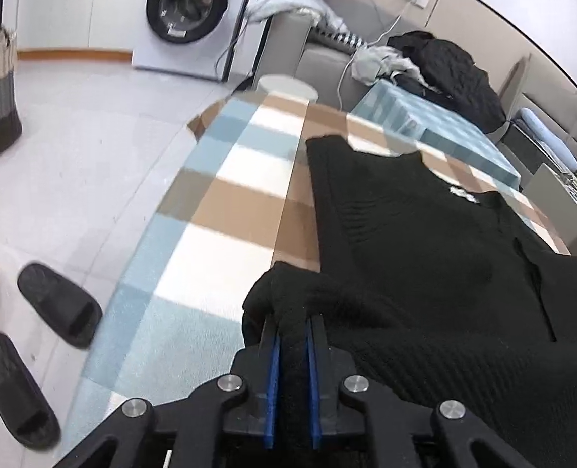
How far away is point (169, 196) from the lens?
26.7cm

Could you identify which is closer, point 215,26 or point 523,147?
point 215,26

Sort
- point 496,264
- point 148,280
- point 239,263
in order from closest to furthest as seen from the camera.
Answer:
1. point 148,280
2. point 239,263
3. point 496,264

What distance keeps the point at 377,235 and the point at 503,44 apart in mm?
3307

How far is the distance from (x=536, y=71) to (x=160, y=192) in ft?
11.77

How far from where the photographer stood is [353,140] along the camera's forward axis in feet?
1.49

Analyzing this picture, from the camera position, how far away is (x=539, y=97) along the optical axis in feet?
7.53

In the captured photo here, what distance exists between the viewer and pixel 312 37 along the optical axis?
1.55 metres

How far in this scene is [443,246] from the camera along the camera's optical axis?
0.29 m

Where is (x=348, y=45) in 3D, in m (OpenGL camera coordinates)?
(0.341, 1.102, -1.550)

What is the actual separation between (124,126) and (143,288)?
1.38m

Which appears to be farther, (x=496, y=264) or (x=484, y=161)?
(x=484, y=161)

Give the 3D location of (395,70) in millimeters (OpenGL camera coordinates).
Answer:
(566, 887, -1437)

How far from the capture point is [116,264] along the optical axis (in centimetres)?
77.7

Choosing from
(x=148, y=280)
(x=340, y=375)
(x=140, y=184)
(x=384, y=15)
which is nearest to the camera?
(x=340, y=375)

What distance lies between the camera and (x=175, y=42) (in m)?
1.61

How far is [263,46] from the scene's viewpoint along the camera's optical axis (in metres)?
1.67

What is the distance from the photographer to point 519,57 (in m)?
2.14

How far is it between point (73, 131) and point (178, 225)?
1369 mm

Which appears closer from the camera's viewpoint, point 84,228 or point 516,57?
point 84,228

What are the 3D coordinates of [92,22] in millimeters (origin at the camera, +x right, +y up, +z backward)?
(-1488, 1619, -1588)

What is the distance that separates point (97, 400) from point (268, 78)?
5.283 feet

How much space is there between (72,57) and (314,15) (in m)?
1.95
